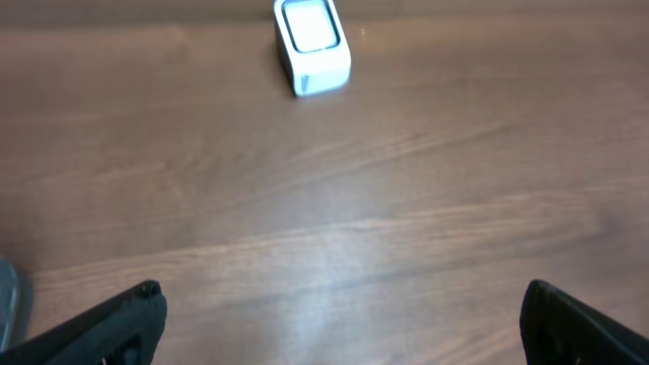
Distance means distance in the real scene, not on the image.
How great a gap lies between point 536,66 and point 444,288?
460mm

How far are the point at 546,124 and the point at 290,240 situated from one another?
46.5cm

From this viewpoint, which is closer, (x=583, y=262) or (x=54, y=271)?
(x=54, y=271)

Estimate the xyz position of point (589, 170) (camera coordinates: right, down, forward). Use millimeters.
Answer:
(419, -20, 518)

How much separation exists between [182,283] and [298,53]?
33.2cm

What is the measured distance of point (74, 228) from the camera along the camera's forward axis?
1.285 feet

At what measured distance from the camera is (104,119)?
45.5cm

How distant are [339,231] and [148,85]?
1.155 feet

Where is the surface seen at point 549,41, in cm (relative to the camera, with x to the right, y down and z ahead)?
(43.4, -27.6, 63.2)

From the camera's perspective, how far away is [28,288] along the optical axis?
1.169ft

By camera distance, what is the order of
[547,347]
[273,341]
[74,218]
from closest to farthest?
[547,347]
[273,341]
[74,218]

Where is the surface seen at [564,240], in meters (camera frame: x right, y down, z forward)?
(0.339, 0.081, 0.463)

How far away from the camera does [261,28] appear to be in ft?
1.82

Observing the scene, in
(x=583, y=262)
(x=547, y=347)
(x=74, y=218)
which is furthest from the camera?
(x=583, y=262)

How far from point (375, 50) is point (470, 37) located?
192 millimetres

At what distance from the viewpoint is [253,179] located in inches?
17.46

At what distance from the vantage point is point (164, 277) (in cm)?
38.2

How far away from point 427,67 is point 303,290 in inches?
16.56

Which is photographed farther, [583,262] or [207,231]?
[583,262]

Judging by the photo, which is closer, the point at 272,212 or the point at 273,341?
the point at 273,341

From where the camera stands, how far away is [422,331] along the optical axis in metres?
0.39

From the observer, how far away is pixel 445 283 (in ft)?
1.37

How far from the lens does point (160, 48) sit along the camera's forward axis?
20.23 inches
